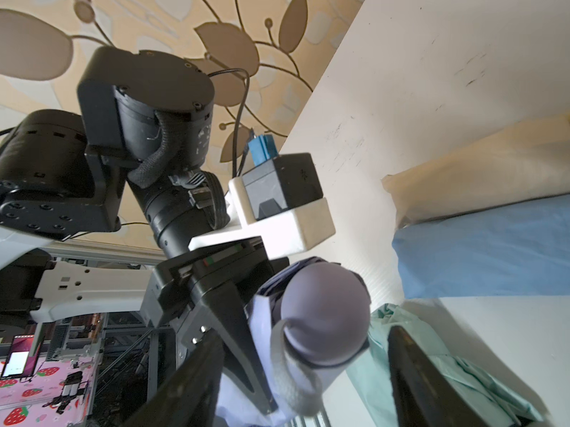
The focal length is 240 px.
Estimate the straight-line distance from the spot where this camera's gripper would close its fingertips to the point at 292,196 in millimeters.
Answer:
61

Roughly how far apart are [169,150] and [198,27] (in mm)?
423

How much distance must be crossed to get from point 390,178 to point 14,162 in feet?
1.119

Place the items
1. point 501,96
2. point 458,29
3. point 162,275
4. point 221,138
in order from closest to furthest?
1. point 162,275
2. point 501,96
3. point 458,29
4. point 221,138

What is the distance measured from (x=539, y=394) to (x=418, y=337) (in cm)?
9.2

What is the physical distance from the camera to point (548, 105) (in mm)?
214

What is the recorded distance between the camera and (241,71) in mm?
537

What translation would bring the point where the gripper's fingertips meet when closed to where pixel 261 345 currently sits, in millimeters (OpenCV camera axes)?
(-17, 16, 32)

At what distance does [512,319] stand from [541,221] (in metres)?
0.089

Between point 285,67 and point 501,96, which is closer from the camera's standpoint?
point 501,96

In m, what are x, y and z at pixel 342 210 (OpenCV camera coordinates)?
(0.097, -0.005, 0.394)

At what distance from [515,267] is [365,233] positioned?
0.569 feet

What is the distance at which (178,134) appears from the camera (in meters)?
0.179

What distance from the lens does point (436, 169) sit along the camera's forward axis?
24.3 cm

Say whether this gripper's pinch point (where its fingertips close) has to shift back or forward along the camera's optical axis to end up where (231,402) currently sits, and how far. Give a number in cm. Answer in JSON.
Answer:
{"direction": "forward", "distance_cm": 5.7}

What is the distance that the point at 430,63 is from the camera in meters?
0.322

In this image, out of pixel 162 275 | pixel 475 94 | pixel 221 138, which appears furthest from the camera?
pixel 221 138

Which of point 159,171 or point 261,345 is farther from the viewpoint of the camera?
point 159,171

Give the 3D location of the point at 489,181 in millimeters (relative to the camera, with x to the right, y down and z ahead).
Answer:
(189, -28, 211)

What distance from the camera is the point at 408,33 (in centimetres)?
36.5

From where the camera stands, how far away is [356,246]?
0.356 metres

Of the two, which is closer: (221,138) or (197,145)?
(197,145)

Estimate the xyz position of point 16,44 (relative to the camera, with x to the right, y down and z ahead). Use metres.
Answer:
(-0.448, -0.264, 0.420)

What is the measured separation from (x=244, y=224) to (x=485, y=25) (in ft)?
1.220

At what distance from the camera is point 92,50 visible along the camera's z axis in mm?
449

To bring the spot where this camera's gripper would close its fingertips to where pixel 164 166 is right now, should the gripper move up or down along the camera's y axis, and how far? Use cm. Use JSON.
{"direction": "up", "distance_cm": 8.3}

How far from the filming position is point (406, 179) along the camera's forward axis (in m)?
0.265
